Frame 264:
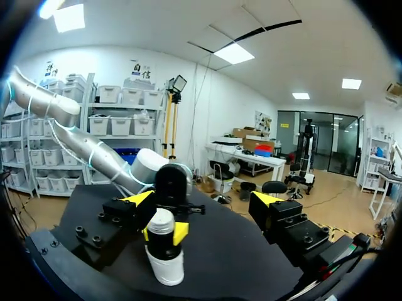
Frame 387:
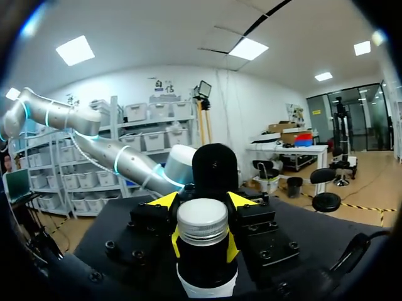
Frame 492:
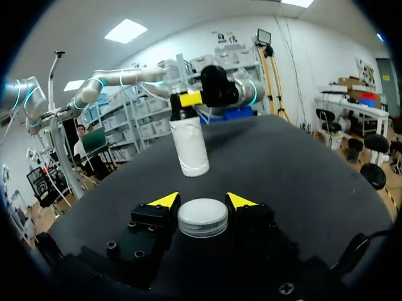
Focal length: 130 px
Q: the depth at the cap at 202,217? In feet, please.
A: 0.3ft or so.
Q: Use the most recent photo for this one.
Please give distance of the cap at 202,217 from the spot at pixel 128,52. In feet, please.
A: That's roughly 10.9ft.
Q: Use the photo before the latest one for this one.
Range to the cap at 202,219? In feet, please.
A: About 0.3ft from the camera.
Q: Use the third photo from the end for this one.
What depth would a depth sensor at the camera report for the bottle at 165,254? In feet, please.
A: About 0.5ft from the camera.
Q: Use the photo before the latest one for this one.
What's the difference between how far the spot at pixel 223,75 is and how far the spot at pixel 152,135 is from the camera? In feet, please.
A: It's 2.9ft farther away.
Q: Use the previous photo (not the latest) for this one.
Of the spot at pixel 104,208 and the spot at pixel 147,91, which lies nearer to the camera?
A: It looks like the spot at pixel 104,208 is nearer.
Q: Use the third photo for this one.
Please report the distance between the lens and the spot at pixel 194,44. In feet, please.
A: Roughly 6.1ft.
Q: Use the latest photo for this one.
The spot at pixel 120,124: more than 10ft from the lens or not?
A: no
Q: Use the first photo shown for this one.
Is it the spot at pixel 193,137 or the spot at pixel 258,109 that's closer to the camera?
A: The spot at pixel 193,137, I think.
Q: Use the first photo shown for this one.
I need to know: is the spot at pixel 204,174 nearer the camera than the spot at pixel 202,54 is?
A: no
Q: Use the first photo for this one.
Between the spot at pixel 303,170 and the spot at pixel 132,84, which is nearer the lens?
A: The spot at pixel 132,84, I think.
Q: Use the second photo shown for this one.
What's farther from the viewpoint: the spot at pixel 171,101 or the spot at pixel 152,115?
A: The spot at pixel 171,101 sits farther back.
